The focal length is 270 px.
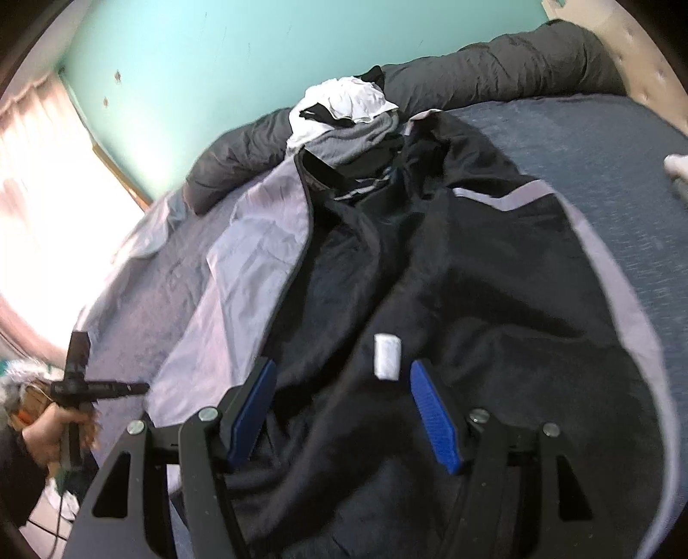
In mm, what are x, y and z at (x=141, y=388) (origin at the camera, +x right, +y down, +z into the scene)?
(-320, 151, 310)

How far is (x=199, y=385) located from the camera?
0.279 metres

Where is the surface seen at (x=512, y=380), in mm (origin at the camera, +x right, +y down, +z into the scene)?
(110, 56, 138)

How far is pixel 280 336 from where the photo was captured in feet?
0.867

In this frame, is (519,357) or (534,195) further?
(534,195)

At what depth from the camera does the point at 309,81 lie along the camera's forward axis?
0.818 m

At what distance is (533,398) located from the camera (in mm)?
123

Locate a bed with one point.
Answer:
(602, 181)

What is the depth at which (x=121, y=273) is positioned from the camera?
0.845 m

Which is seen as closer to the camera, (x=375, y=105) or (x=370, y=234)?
(x=370, y=234)

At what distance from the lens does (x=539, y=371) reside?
0.131 m

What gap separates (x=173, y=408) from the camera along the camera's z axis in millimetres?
274

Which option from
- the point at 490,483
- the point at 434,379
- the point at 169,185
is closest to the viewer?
the point at 490,483

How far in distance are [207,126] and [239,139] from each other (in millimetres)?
476

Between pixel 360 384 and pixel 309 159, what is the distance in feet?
1.141

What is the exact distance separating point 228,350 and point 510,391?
0.838 feet

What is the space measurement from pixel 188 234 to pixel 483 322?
1.048 meters

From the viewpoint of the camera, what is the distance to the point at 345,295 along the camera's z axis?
0.271 metres

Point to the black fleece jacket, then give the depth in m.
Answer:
(430, 275), 0.182 m
